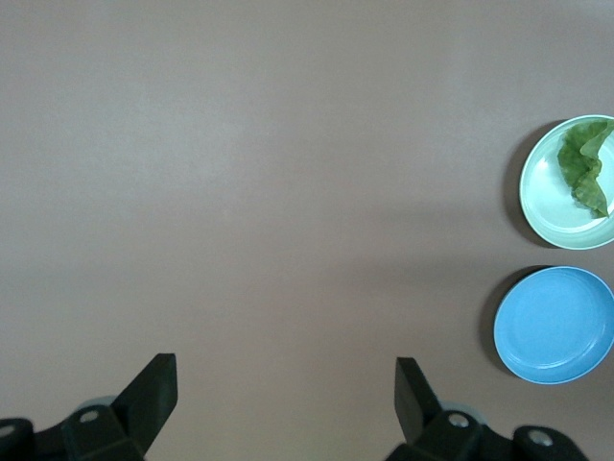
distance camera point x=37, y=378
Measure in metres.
0.606
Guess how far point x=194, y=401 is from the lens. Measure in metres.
0.617
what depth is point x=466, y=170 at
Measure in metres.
0.565
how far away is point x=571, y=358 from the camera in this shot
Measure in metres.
0.605
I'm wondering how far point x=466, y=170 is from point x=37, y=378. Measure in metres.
0.764
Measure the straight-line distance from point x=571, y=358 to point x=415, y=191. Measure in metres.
0.381
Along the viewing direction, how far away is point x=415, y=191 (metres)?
0.568
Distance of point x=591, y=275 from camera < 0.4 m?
no
